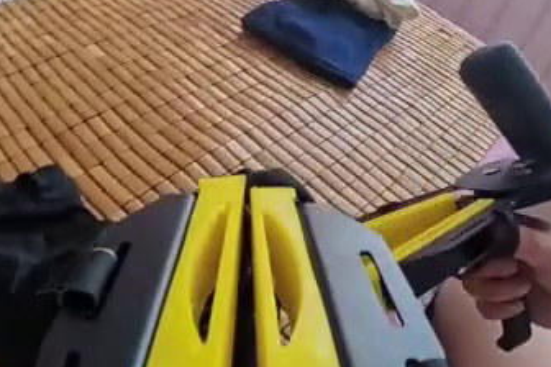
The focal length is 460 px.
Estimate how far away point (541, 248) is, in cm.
26.0
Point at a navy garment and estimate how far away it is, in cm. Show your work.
Pixel: (330, 40)
Edge pixels: (264, 3), (371, 60)
Size in the image = √((371 − 264)² + (60 − 3)²) = 121 px
Physical size ≈ 24.6 cm
Distance = focal length × physical size ÷ size in the image = 460 × 24.6 ÷ 121 = 93.5 cm
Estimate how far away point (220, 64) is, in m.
0.815
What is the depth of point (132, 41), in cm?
81.0
